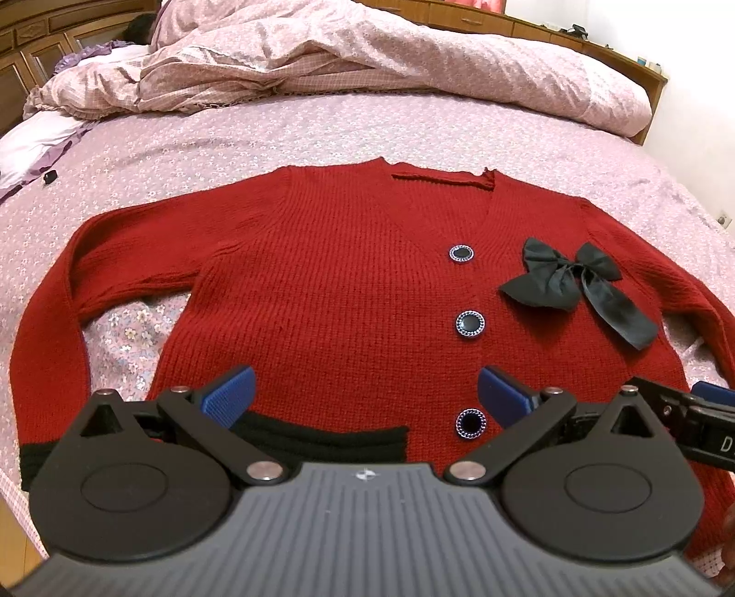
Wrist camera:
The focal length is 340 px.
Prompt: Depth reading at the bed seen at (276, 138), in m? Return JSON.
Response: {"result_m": 0.480}

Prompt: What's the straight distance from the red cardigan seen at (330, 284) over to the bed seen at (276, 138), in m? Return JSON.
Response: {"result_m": 0.334}

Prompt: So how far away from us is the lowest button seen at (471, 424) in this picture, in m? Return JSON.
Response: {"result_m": 0.212}

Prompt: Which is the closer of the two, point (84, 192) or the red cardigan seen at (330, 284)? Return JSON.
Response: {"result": "red cardigan seen at (330, 284)"}

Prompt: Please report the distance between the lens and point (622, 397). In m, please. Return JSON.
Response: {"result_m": 0.077}

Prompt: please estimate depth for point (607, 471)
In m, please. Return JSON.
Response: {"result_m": 0.050}

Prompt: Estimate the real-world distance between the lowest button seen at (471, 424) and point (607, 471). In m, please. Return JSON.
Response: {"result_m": 0.172}

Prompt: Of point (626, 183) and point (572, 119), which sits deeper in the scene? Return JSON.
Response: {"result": "point (572, 119)"}

